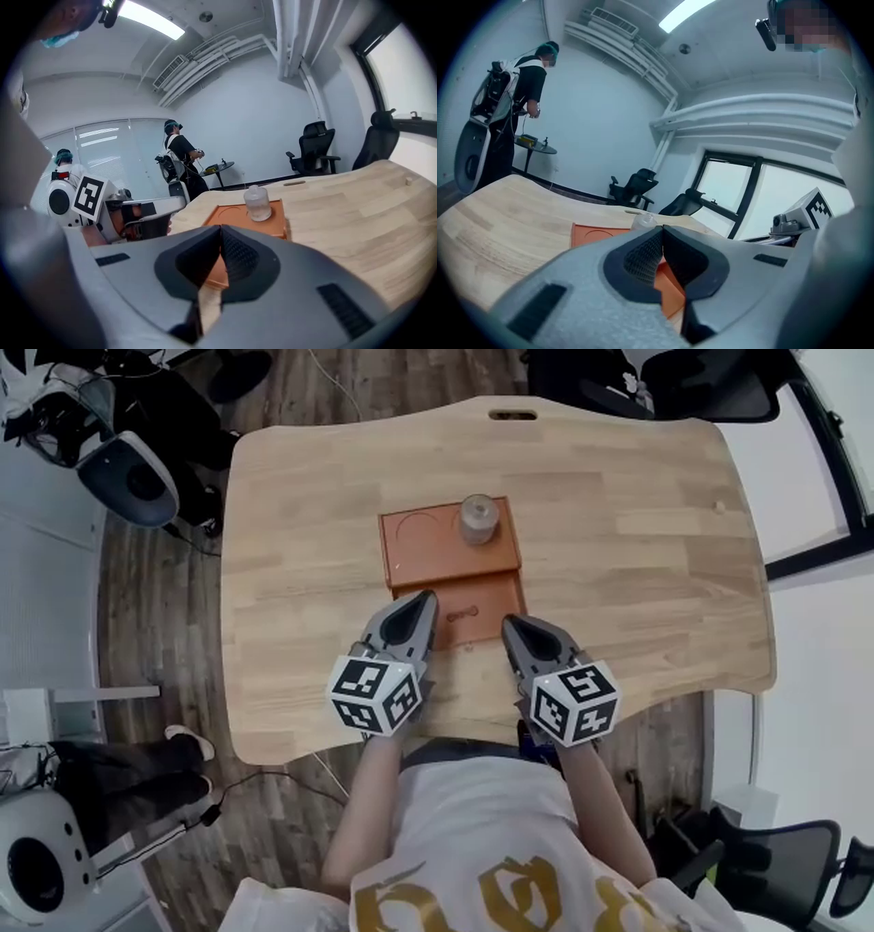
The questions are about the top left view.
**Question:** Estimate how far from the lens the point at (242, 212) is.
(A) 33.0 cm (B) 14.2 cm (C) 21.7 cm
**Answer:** A

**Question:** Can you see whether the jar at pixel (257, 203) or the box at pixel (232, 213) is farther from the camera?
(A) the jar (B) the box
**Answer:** B

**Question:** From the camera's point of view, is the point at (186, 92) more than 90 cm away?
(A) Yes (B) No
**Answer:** A

